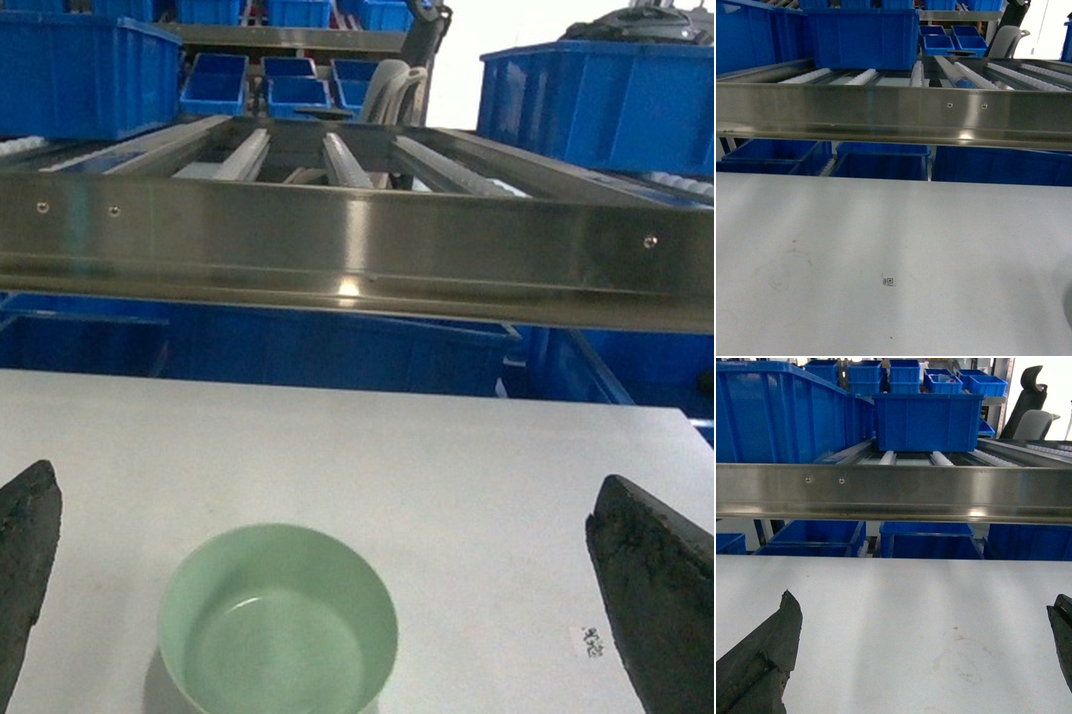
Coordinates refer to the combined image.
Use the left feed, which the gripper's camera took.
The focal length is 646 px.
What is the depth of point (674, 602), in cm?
8.0
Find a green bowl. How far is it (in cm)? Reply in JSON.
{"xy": [280, 623], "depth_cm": 37.1}
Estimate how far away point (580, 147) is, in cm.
93.8
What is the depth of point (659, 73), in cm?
88.8
